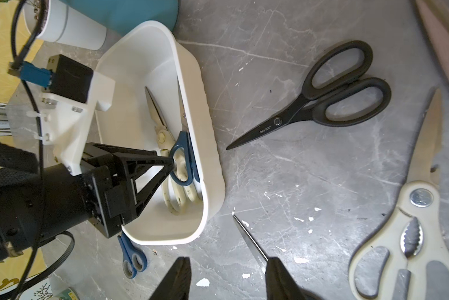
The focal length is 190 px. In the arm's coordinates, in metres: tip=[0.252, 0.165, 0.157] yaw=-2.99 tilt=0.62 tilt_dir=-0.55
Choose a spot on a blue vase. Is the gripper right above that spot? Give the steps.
Blue vase: at (119, 4)
Going straight down, the gripper lands at: (285, 193)
Error right in the image ≈ -0.170 m
Error up in the image ≈ 0.197 m
Image right, in the arm's axes = (cos(yaw), sin(yaw)) = (cos(-2.99), sin(-2.99)) = (-0.989, -0.151)
Image up, in the arm's axes = (-sin(yaw), cos(yaw)) = (0.151, -0.989)
Move = error right · image right + error up · image up = -0.170 · (-0.989, -0.151) + 0.197 · (0.151, -0.989) = (0.198, -0.169) m
Target = tip + move = (0.252, 0.165) + (0.198, -0.169) = (0.450, -0.004) m
Length of the move = √(0.198² + (-0.169)²) = 0.260 m
Lined up (within 0.02 m)? 0.260 ≥ 0.02, so no
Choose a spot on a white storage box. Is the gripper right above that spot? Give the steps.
White storage box: at (146, 59)
Going straight down, the gripper lands at: (285, 193)
Error right in the image ≈ -0.194 m
Error up in the image ≈ 0.164 m
Image right, in the arm's axes = (cos(yaw), sin(yaw)) = (cos(-2.99), sin(-2.99)) = (-0.989, -0.151)
Image up, in the arm's axes = (-sin(yaw), cos(yaw)) = (0.151, -0.989)
Move = error right · image right + error up · image up = -0.194 · (-0.989, -0.151) + 0.164 · (0.151, -0.989) = (0.217, -0.133) m
Target = tip + move = (0.252, 0.165) + (0.217, -0.133) = (0.469, 0.032) m
Length of the move = √(0.217² + (-0.133)²) = 0.255 m
Lined up (within 0.02 m)? 0.255 ≥ 0.02, so no
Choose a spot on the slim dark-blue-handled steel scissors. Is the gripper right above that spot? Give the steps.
Slim dark-blue-handled steel scissors: at (134, 263)
Going straight down, the gripper lands at: (285, 193)
Error right in the image ≈ -0.265 m
Error up in the image ≈ -0.157 m
Image right, in the arm's axes = (cos(yaw), sin(yaw)) = (cos(-2.99), sin(-2.99)) = (-0.989, -0.151)
Image up, in the arm's axes = (-sin(yaw), cos(yaw)) = (0.151, -0.989)
Move = error right · image right + error up · image up = -0.265 · (-0.989, -0.151) + (-0.157) · (0.151, -0.989) = (0.238, 0.195) m
Target = tip + move = (0.252, 0.165) + (0.238, 0.195) = (0.490, 0.360) m
Length of the move = √(0.238² + 0.195²) = 0.308 m
Lined up (within 0.02 m)? 0.308 ≥ 0.02, so no
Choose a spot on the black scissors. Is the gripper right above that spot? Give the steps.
Black scissors: at (346, 85)
Going straight down, the gripper lands at: (285, 193)
Error right in the image ≈ 0.055 m
Error up in the image ≈ 0.110 m
Image right, in the arm's axes = (cos(yaw), sin(yaw)) = (cos(-2.99), sin(-2.99)) = (-0.989, -0.151)
Image up, in the arm's axes = (-sin(yaw), cos(yaw)) = (0.151, -0.989)
Move = error right · image right + error up · image up = 0.055 · (-0.989, -0.151) + 0.110 · (0.151, -0.989) = (-0.038, -0.117) m
Target = tip + move = (0.252, 0.165) + (-0.038, -0.117) = (0.214, 0.048) m
Length of the move = √((-0.038)² + (-0.117)²) = 0.123 m
Lined up (within 0.02 m)? 0.123 ≥ 0.02, so no
